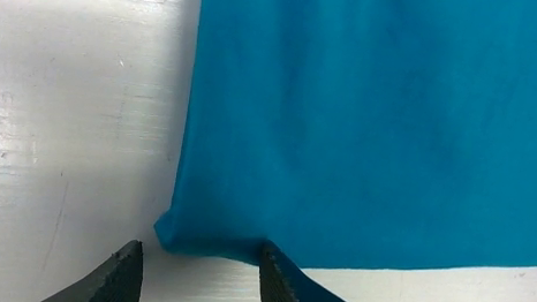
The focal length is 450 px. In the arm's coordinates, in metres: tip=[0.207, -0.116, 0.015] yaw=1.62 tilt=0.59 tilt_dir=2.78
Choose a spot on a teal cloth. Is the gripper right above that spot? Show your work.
Teal cloth: pixel (386, 110)
Where the gripper would land: (188, 259)
Error right in the image ≈ 0.068 m
Error up in the image ≈ 0.052 m
Image right, in the arm's axes = (cos(yaw), sin(yaw)) = (cos(1.62), sin(1.62)) = (-0.049, 0.999)
Image up, in the arm's axes = (-sin(yaw), cos(yaw)) = (-0.999, -0.049)
Move = error right · image right + error up · image up = 0.068 · (-0.049, 0.999) + 0.052 · (-0.999, -0.049) = (-0.055, 0.065) m
Target = tip + move = (0.207, -0.116) + (-0.055, 0.065) = (0.152, -0.051) m
Distance to move = √((-0.055)² + 0.065²) = 0.085 m
Lined up (within 0.02 m)? 0.085 ≥ 0.02, so no
